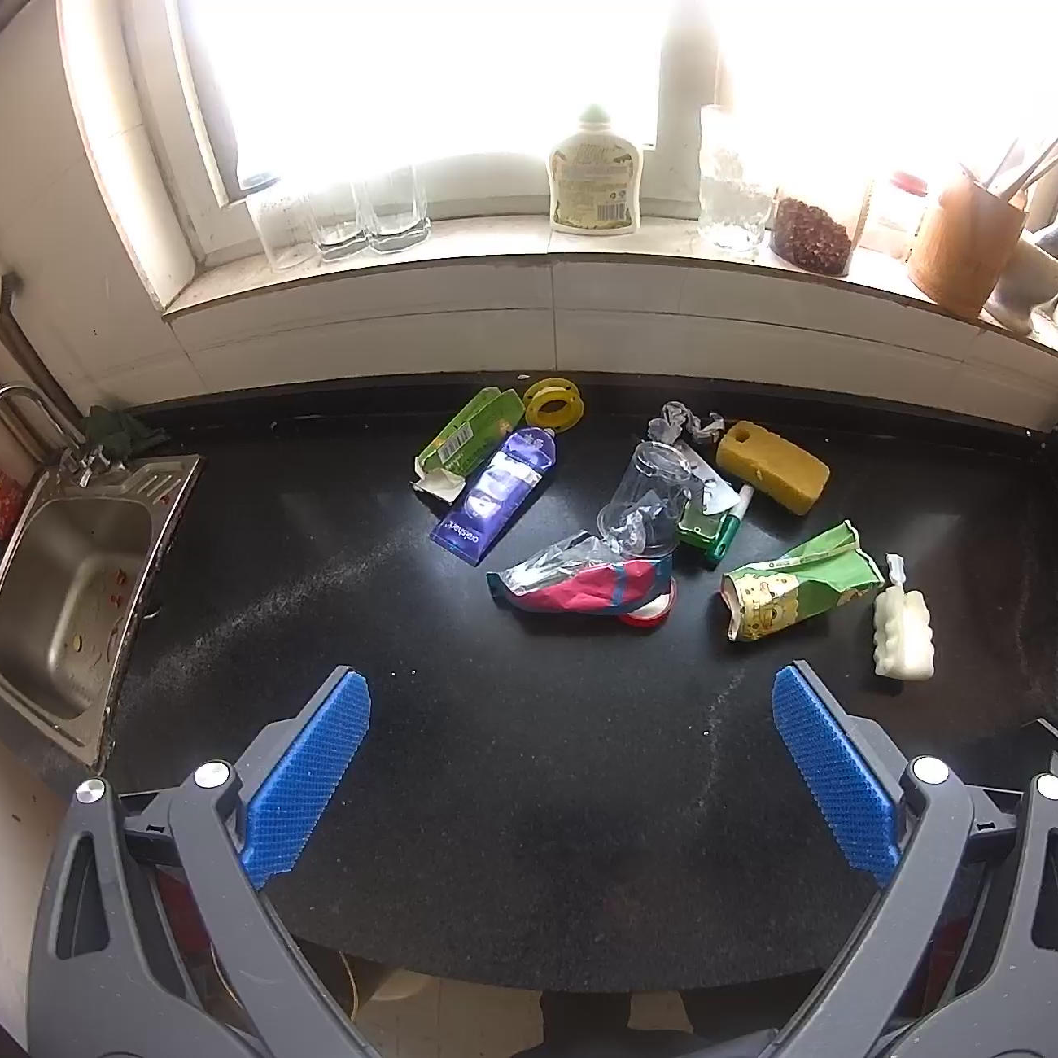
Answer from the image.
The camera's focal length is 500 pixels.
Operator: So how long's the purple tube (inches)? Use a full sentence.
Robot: The longest visible dimension of the purple tube is 5.5 inches.
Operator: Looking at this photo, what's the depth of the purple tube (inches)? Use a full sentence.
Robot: The purple tube is at a depth of 17.6 inches.
